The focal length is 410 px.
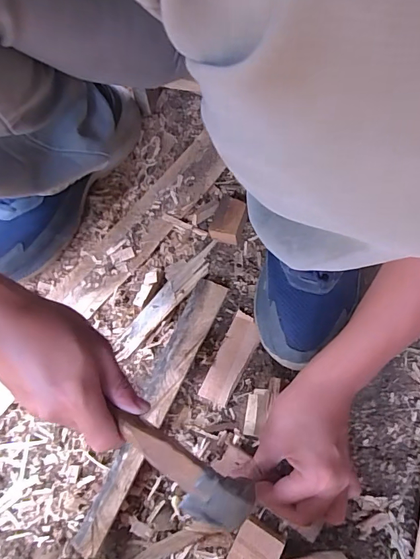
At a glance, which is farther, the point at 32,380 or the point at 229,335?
the point at 229,335

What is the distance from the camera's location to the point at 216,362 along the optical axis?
17.33 inches

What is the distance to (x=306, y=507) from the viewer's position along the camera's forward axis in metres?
0.336

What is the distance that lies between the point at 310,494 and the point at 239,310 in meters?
0.204

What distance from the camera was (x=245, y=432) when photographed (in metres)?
0.408

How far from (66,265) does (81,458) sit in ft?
0.718

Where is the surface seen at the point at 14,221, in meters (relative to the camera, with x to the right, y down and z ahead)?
(-0.217, -0.064, 0.477)

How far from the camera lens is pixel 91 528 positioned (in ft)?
1.243

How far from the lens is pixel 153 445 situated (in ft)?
1.016

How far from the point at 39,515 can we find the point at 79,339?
0.214 m

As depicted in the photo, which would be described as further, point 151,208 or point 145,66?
point 151,208

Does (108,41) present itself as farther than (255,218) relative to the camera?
No

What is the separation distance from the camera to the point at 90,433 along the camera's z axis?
1.005 feet

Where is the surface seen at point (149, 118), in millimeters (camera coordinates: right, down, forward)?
(-82, -220, 576)

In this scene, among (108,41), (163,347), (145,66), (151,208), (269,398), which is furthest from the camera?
(151,208)

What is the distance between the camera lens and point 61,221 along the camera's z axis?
494mm

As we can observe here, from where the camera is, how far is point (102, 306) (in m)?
0.480

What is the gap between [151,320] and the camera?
47.0 cm

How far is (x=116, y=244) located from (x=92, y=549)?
1.030ft

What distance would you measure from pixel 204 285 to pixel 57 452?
0.749 feet

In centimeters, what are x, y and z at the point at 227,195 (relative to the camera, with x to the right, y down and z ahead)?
(2.3, -10.3, 51.1)

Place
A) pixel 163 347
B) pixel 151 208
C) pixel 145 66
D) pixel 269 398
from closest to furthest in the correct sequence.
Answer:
1. pixel 145 66
2. pixel 269 398
3. pixel 163 347
4. pixel 151 208

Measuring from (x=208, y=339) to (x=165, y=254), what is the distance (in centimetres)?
11.9
